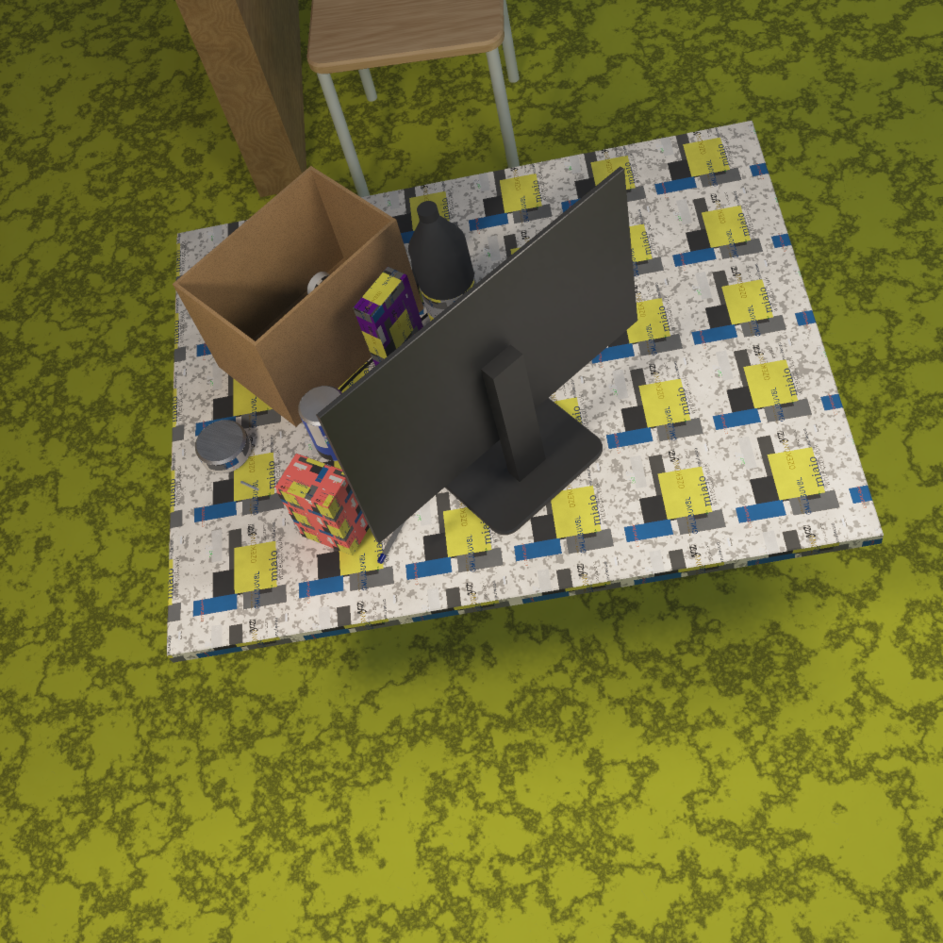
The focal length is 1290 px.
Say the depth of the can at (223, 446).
About 2.05 m
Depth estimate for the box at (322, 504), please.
About 1.83 m
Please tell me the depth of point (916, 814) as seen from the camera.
About 2.25 m
